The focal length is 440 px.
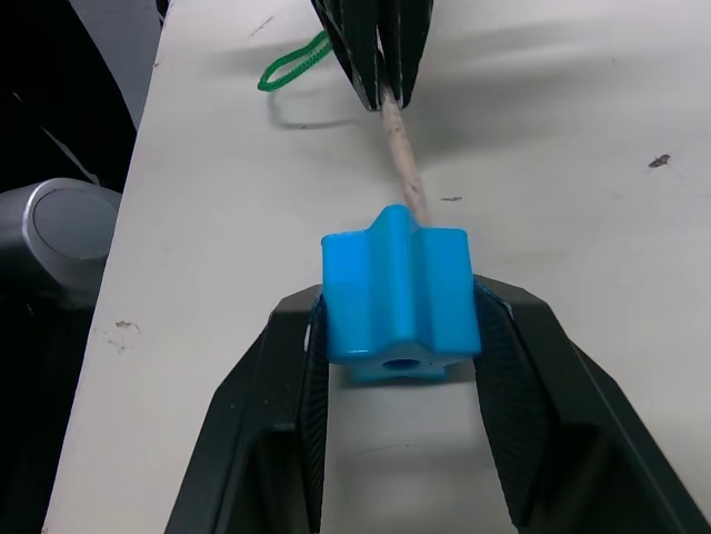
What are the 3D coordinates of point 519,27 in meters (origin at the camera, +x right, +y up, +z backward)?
(0.055, 0.080, -0.145)

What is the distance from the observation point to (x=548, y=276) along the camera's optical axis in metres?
0.100

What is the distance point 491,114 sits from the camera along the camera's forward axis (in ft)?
0.417

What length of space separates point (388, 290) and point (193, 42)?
138 mm

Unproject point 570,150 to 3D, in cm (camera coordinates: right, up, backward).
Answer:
(5.9, 3.1, -11.9)

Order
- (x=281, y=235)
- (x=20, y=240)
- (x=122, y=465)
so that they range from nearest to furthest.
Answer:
(x=122, y=465)
(x=281, y=235)
(x=20, y=240)

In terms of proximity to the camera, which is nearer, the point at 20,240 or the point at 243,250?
the point at 243,250

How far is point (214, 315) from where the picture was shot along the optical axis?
4.10 inches

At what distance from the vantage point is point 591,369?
0.063m

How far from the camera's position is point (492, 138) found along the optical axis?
12.2cm

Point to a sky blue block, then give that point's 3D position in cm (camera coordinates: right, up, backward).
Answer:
(400, 294), at (0.8, -0.5, -7.8)

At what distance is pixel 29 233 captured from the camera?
244mm

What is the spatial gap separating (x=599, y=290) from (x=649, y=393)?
0.023 metres

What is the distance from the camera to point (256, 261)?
11.1 cm

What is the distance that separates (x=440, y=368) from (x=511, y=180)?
0.056 metres

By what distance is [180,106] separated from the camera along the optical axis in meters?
0.145

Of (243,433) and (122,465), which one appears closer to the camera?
(243,433)

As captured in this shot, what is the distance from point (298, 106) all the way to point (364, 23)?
0.050 metres
